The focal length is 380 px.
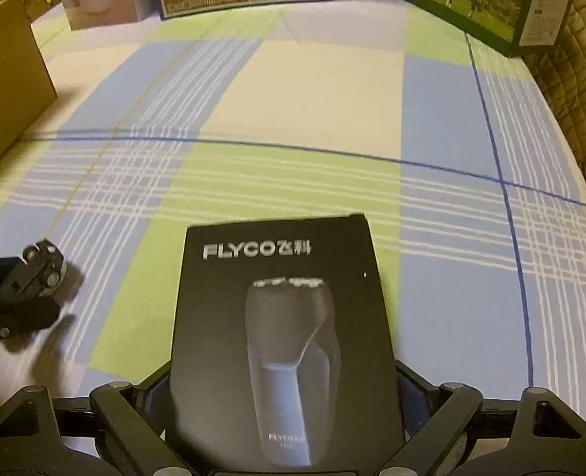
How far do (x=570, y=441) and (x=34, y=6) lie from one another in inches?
53.29

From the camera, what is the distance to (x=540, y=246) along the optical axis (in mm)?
209

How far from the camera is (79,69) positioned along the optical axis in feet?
1.20

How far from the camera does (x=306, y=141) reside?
26.7cm

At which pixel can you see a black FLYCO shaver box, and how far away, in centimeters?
[280,318], 11.4 centimeters

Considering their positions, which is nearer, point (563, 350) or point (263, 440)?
point (263, 440)

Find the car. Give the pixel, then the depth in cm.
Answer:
(46,262), 17.1 cm

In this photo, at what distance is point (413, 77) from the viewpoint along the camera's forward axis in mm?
322

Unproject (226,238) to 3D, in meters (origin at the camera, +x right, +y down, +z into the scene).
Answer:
(-0.024, 0.000, 0.140)

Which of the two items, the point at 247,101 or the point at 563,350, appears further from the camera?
the point at 247,101

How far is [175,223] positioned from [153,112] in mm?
130

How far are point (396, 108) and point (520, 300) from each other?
0.586ft

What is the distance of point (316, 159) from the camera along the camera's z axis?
0.25 m

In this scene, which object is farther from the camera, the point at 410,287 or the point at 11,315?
the point at 410,287

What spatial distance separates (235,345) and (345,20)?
418 millimetres

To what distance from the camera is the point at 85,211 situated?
0.767 feet

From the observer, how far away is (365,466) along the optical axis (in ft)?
0.29

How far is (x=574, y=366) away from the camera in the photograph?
0.16 metres

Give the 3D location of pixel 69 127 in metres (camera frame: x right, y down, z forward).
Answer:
(-0.200, -0.105, 0.297)
